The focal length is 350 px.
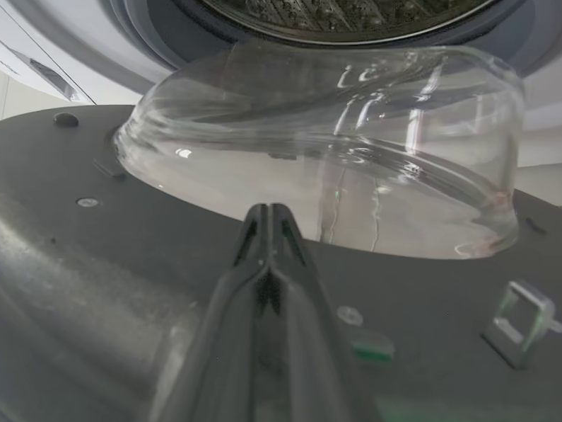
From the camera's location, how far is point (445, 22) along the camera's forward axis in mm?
362

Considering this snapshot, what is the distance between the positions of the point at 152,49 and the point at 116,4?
0.07 m

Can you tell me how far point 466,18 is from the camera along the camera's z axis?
0.34 meters

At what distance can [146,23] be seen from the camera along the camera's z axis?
0.28 m

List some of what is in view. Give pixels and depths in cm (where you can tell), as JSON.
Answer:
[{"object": "blue-grey gasket", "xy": [141, 6], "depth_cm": 25.4}, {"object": "glass bowl", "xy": [338, 147]}, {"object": "metal latch hook", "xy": [517, 325]}]

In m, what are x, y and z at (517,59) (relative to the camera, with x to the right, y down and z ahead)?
(0.188, -0.121, 0.278)

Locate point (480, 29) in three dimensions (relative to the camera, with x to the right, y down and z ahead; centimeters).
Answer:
(18.4, -16.8, 32.0)

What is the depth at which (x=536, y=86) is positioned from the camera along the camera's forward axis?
1.043ft

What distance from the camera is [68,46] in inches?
12.10

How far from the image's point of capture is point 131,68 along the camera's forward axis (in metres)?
0.38

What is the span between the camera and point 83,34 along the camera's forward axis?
30.0 cm

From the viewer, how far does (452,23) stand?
0.35 m
